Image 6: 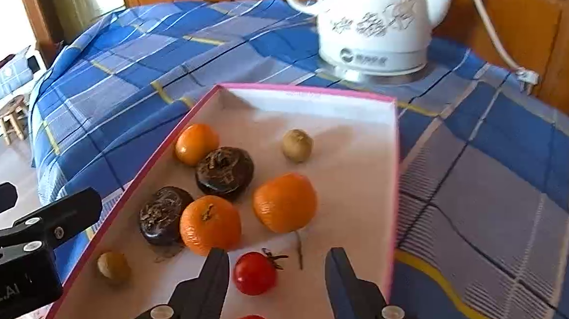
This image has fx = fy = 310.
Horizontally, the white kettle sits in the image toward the right.
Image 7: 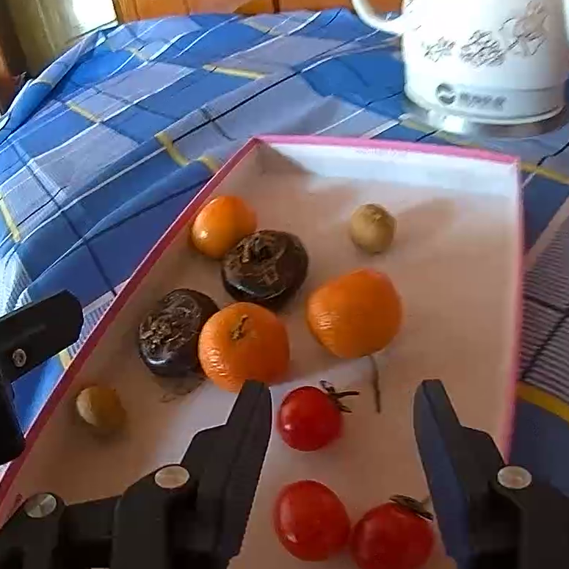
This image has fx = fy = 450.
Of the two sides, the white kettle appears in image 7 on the right.
